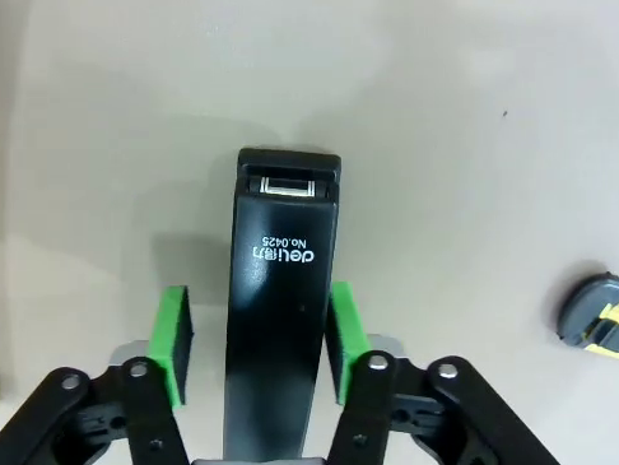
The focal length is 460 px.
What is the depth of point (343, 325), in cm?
11.9
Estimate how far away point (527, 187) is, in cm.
14.0
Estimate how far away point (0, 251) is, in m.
0.176
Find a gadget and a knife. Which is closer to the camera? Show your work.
Gadget: pixel (284, 297), depth ≈ 12.0 cm
Knife: pixel (605, 320), depth ≈ 14.9 cm
Compare the depths: 12.0 < 14.9
Answer: gadget
